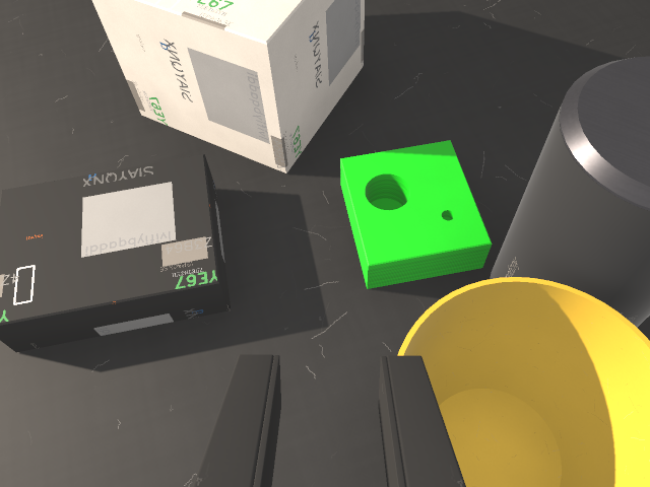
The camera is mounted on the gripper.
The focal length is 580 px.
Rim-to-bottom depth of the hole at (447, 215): 0.2 in
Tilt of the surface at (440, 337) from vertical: 8°
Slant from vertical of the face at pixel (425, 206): 90°
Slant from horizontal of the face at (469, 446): 0°
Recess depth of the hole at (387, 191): 0.8 in
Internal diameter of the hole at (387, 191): 0.9 in
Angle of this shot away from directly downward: 32°
